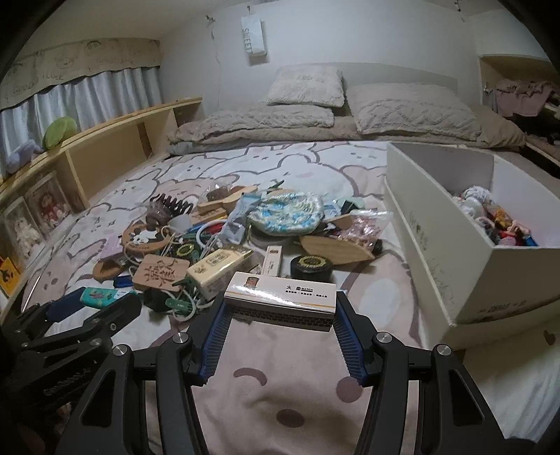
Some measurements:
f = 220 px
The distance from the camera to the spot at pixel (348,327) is 85 mm.
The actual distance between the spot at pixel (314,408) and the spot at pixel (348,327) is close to 105 mm.
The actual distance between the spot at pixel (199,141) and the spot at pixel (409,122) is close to 966 mm.
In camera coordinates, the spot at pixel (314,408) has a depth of 132 mm.
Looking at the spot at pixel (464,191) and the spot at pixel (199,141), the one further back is the spot at pixel (199,141).
